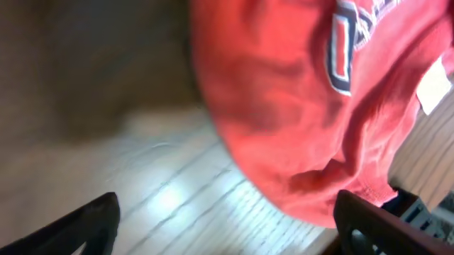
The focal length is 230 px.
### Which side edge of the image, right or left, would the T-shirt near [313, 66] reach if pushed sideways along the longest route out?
Left.

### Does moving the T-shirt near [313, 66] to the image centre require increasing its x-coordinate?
No.

